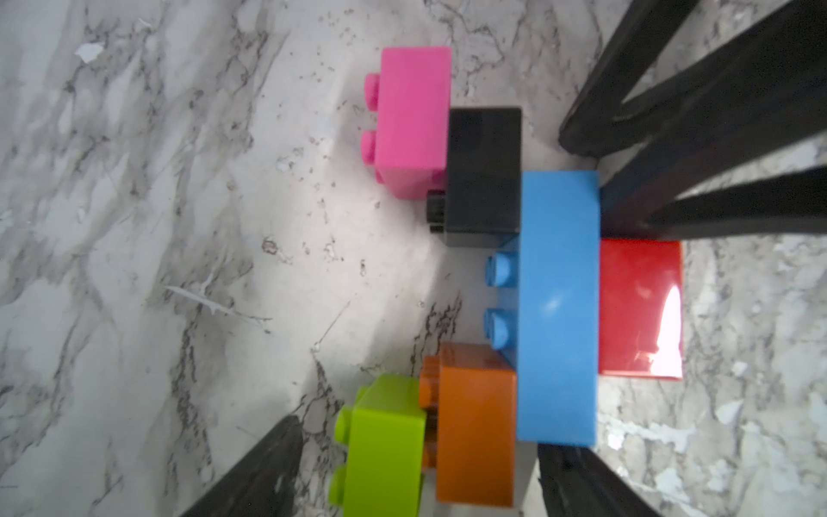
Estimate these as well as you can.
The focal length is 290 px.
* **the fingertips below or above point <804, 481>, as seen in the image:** above
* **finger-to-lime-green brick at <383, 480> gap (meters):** 0.024
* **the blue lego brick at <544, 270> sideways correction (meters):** right by 0.031
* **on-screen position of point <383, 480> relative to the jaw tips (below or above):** below
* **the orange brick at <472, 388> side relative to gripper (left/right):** right
